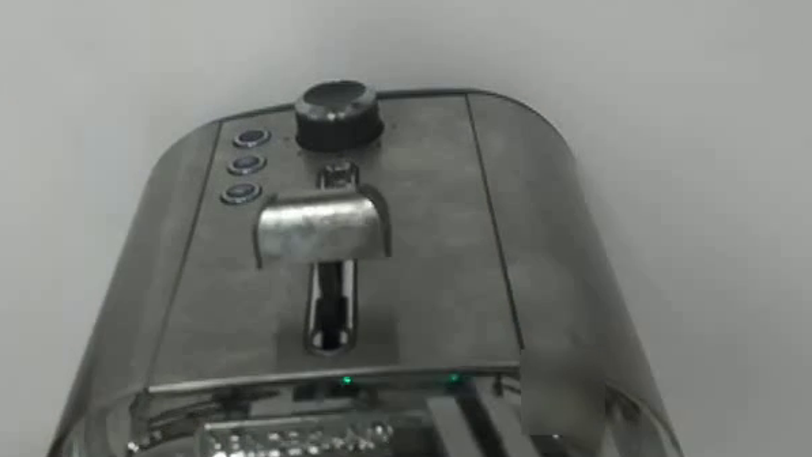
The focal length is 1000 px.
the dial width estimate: 2.4 cm
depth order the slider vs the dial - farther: The dial
